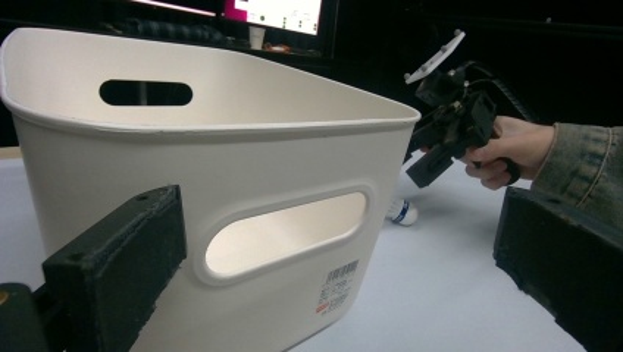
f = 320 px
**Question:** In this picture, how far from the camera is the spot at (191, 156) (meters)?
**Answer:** 0.101 m or so.

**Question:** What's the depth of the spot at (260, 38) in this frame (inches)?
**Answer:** Depth: 55.6 in.

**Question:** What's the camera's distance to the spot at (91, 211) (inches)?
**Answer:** I'd estimate 3.9 in.

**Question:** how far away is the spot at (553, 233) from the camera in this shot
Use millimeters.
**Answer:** It's about 66 mm away.

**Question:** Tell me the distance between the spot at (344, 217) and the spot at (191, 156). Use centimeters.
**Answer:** Close to 16.0 cm.

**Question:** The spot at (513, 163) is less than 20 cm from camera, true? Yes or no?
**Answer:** No

